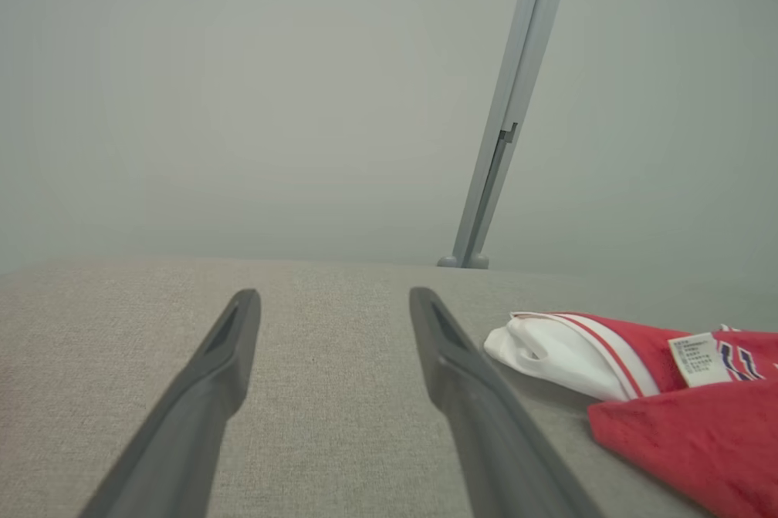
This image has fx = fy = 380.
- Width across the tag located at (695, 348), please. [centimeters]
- The tag located at (695, 348): about 2.6 cm.
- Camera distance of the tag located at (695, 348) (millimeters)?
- It's roughly 230 mm from the lens.
